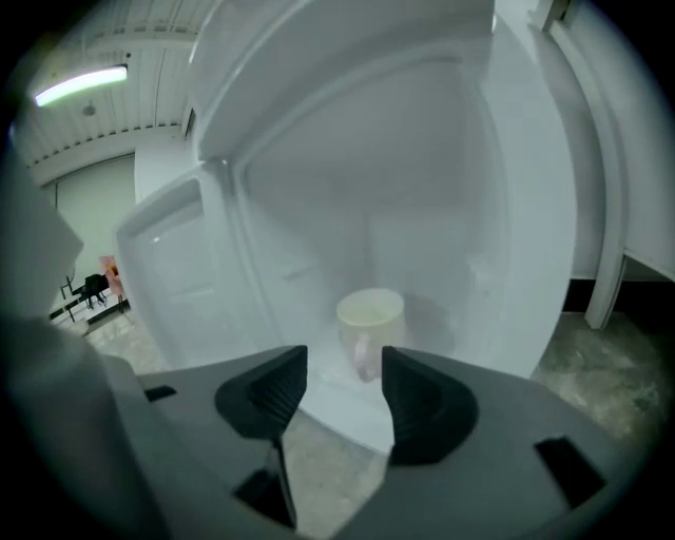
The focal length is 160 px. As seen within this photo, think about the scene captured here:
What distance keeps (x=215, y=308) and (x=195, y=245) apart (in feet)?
0.356

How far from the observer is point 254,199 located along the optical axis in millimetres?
167

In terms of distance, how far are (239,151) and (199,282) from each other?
20.7 cm

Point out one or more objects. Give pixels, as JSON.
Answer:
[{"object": "cup", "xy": [369, 320]}]

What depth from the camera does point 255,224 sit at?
17.4cm

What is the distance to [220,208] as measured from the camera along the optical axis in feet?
0.531

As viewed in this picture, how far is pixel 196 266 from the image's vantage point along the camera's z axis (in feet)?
0.664

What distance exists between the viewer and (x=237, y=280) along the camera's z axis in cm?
19.2

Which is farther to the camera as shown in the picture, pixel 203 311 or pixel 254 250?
pixel 203 311

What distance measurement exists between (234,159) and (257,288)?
163 mm

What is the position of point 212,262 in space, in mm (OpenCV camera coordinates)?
(-197, -10, 202)

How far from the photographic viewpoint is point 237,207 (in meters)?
0.167

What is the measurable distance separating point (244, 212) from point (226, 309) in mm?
160

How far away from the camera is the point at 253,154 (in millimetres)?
138

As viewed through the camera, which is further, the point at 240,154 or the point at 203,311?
the point at 203,311

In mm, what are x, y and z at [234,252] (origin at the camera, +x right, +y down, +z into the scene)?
(-137, -20, 179)

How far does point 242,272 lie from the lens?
0.186 metres

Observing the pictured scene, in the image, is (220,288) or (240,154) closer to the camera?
(240,154)
